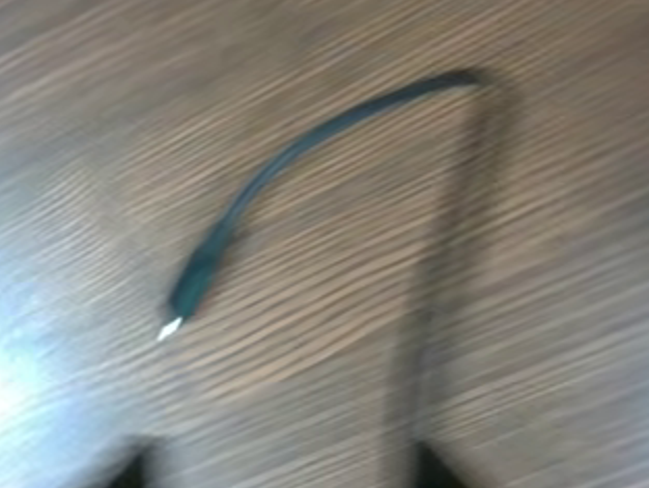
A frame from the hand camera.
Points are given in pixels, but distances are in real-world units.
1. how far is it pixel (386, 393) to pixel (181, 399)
Roughly 0.072 m.
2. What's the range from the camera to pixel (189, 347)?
Roughly 0.235 m from the viewpoint.
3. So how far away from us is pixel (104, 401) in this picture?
Approximately 0.238 m.
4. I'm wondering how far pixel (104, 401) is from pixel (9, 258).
Estimated: 0.061 m.
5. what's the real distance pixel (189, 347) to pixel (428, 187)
Close to 0.099 m.
